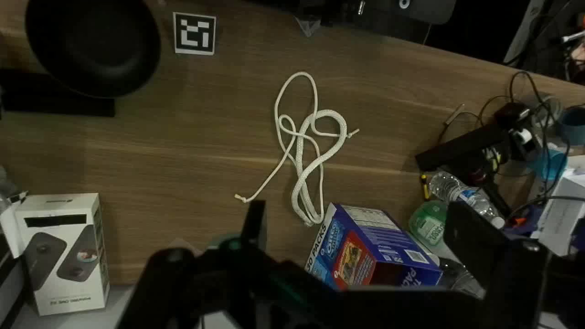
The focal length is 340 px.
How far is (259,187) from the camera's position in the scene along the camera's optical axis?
28.63 inches

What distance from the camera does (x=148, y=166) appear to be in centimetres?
64.5

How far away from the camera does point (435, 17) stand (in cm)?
55.0

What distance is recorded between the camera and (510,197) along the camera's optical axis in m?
0.952

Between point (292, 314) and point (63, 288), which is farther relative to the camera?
point (63, 288)

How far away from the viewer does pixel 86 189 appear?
0.632 meters

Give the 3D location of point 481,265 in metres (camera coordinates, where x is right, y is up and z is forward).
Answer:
(0.073, -0.039, 0.131)

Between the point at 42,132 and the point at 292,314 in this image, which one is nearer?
the point at 292,314

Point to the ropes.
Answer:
(299, 151)

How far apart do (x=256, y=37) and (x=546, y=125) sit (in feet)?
2.307

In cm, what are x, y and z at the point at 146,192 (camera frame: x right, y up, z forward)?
(-29.1, -5.2, 66.5)

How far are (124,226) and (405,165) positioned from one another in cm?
63.8

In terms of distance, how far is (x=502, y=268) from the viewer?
0.096 m

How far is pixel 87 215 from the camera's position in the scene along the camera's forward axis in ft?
1.948

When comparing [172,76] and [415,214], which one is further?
[415,214]

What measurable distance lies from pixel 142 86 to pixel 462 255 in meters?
0.531

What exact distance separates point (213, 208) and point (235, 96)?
247 millimetres

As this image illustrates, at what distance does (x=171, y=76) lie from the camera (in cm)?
58.9
